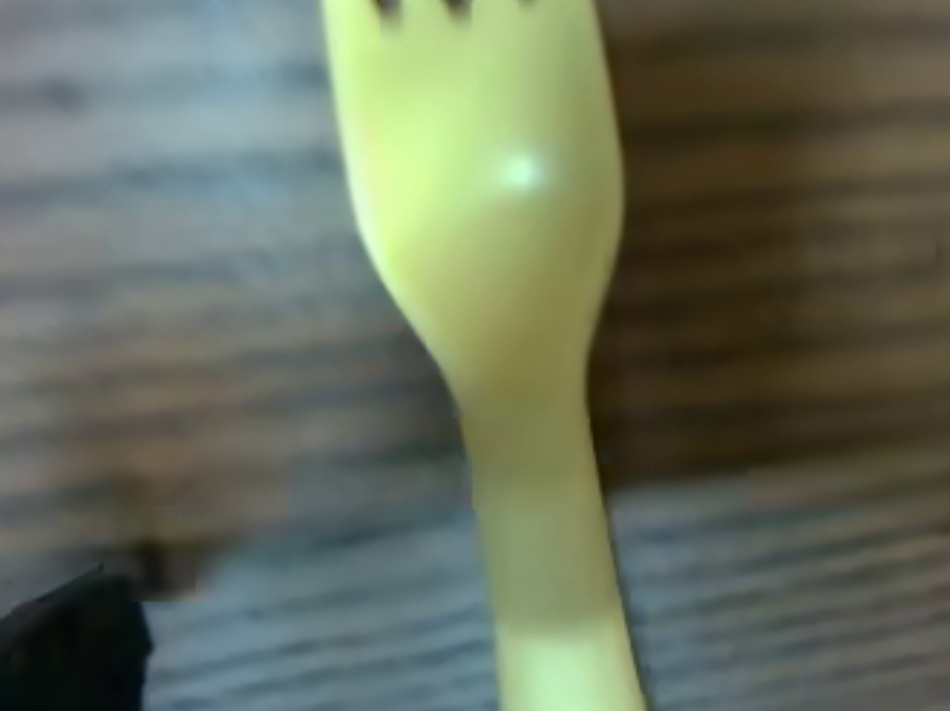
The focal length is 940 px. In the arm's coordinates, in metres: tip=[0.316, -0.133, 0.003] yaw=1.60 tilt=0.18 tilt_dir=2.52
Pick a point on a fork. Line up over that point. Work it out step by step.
Fork: at (470, 84)
Going straight down, the gripper lands at: (553, 623)
Error right in the picture ≈ -0.007 m
Error up in the picture ≈ 0.054 m
Picture right, in the arm's axes = (cos(yaw), sin(yaw)) = (cos(1.60), sin(1.60)) = (-0.029, 1.000)
Picture up, in the arm's axes = (-sin(yaw), cos(yaw)) = (-1.000, -0.029)
Move = error right · picture right + error up · picture up = -0.007 · (-0.029, 1.000) + 0.054 · (-1.000, -0.029) = (-0.054, -0.009) m
New position = tip + move = (0.316, -0.133) + (-0.054, -0.009) = (0.262, -0.142) m
Distance to move = √((-0.054)² + (-0.009)²) = 0.055 m
Lined up before the move (within 0.02 m)? 0.055 ≥ 0.02, so no
